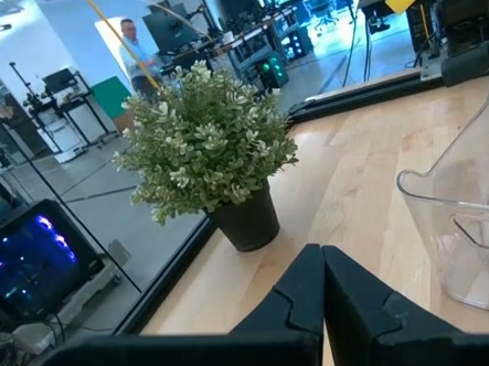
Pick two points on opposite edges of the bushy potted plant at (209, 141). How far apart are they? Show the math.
Real span ≈ 14.3 cm
Edge pixels: (185, 213), (231, 78)
Span in the image = √((231 - 185)² + (213 - 78)²) = 143 px
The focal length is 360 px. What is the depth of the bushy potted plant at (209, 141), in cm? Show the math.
Distance from the camera = focal length × real span / span in the image = 360 × 14.3 / 143 = 36.0 cm
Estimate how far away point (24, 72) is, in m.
4.690
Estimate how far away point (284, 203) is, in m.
0.524
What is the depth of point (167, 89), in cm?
35.8
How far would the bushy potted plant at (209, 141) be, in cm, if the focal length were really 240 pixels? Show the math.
Distance from the camera = focal length × real span / span in the image = 240 × 14.3 / 143 = 24.0 cm
